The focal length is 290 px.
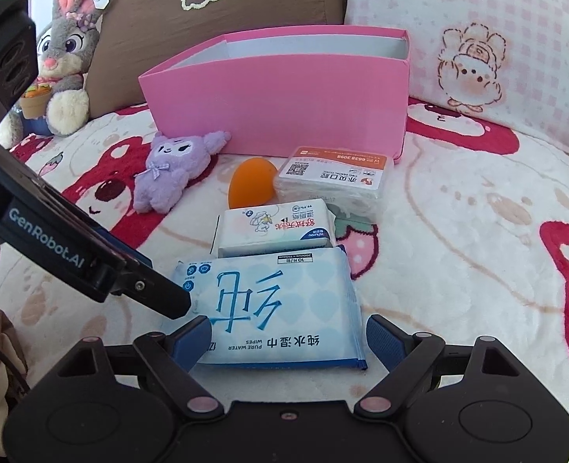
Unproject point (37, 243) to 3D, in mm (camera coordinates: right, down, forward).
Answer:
(-83, 2, 72)

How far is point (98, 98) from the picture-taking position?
0.538 meters

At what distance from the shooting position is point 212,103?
0.895 feet

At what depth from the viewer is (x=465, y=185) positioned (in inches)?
9.20

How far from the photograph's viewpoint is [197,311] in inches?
6.29

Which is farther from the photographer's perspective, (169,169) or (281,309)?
(169,169)

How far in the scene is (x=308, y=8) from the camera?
1.140ft

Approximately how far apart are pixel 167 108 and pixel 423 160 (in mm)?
281

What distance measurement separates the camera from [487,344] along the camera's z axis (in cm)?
7.3

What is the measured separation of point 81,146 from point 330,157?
0.514 meters

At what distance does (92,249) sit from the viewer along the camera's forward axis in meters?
0.089

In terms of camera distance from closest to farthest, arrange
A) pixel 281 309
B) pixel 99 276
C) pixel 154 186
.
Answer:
pixel 99 276
pixel 281 309
pixel 154 186

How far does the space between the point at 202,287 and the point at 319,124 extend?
176 mm

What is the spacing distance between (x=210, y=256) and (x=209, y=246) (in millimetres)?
12

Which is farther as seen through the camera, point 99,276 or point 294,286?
point 294,286

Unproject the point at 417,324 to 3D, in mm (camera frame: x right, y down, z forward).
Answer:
(78, 53, 153)

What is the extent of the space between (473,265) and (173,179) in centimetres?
26.8

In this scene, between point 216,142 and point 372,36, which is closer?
point 216,142

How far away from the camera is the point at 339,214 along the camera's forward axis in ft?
0.746

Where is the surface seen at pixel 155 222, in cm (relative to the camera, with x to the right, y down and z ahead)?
(-12.3, -1.0, 25.9)

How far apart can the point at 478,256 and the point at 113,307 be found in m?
0.274

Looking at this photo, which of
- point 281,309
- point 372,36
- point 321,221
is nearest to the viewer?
point 281,309

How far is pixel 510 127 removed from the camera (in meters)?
0.305
